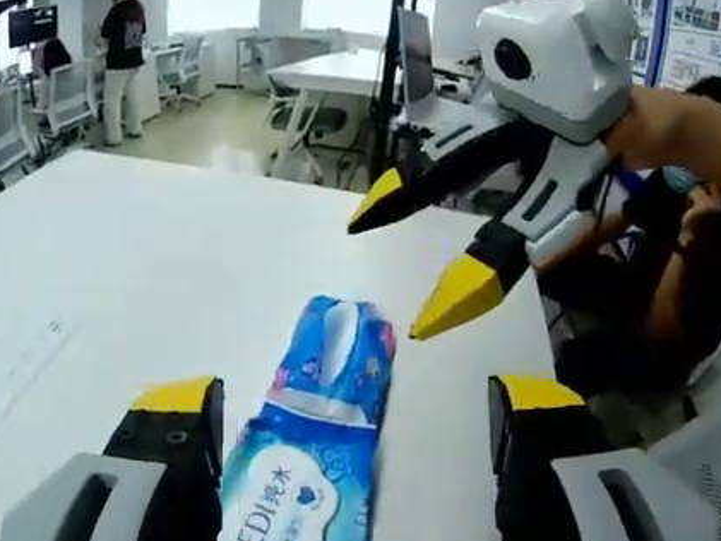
[request] please estimate depth for pixel [607, 55]
[reply] 11.6 cm
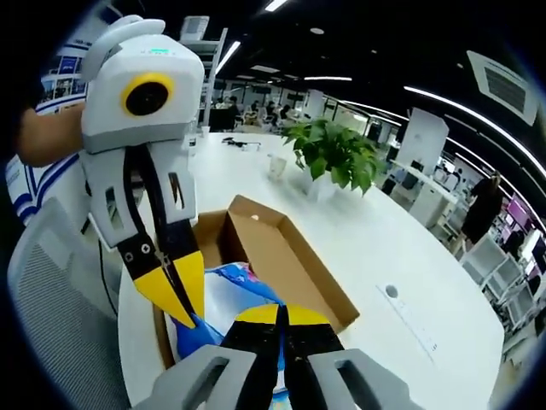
[request] please estimate depth for pixel [229, 146]
[reply] 106.8 cm
